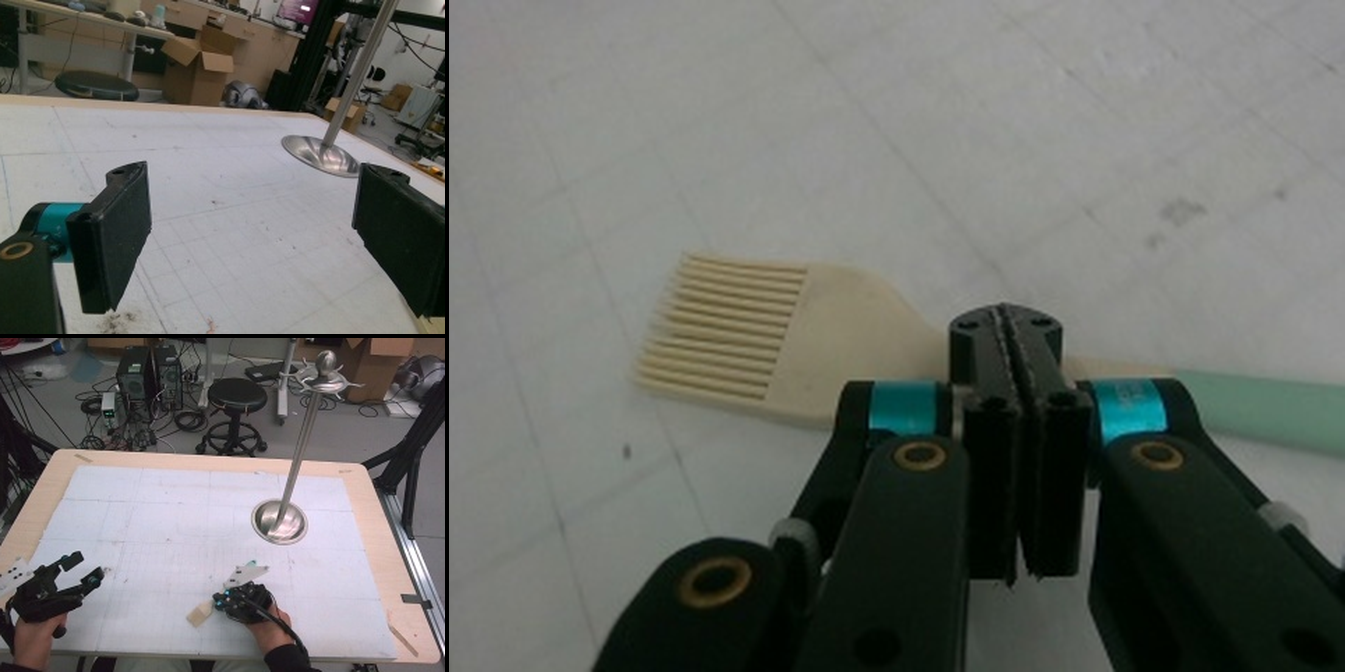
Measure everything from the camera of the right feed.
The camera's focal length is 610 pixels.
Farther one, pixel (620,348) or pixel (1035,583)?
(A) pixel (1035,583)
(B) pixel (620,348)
(B) pixel (620,348)
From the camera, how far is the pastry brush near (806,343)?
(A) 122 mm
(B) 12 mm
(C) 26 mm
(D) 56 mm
(A) 122 mm
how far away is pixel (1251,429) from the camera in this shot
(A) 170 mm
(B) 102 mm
(B) 102 mm
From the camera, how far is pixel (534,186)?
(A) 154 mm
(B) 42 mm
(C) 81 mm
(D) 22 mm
(A) 154 mm
